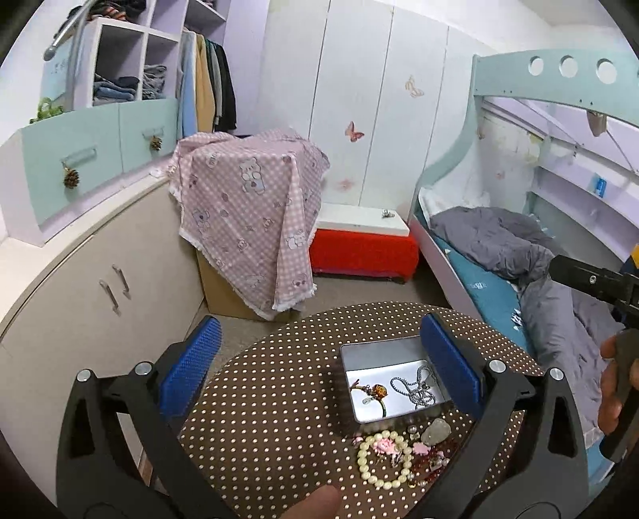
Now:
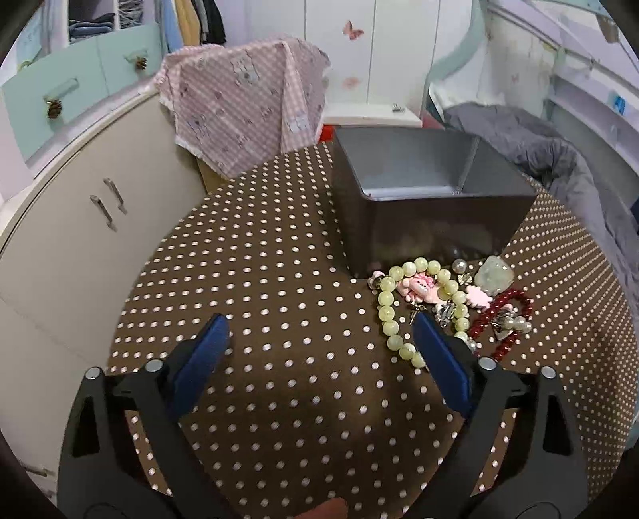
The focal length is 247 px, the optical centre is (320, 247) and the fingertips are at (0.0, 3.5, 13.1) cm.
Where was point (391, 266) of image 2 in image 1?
[367, 435]
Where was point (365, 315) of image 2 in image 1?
[349, 460]
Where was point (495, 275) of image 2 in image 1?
[436, 432]
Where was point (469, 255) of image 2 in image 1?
[421, 419]
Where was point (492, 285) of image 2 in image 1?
[432, 440]
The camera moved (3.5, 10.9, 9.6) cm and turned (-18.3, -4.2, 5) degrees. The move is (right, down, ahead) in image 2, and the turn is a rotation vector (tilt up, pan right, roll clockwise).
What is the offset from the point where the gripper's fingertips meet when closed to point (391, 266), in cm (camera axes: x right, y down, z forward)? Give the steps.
In image 1: (367, 435)
Lens distortion: too large to triangulate
Estimated depth ≈ 15.4 cm
Right of the camera ≈ 4.6 cm
Down from the camera ≈ 1.2 cm
Offset = (right, down, depth) - fingertips = (4.6, 1.2, 15.4) - (0.0, 3.5, 13.1) = (4.6, -2.3, 2.3) cm
Is that point where the fingertips would close? no
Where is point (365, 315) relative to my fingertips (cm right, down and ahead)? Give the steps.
In image 1: (349, 460)
Lens distortion: too large to triangulate
Estimated depth ≈ 14.4 cm
Right of the camera ≈ 2.7 cm
Down from the camera ≈ 4.1 cm
Offset = (right, down, depth) - fingertips = (2.7, 4.1, 14.4) - (0.0, 3.5, 13.1) = (2.7, 0.6, 1.3) cm
Is that point where the fingertips would close? maybe
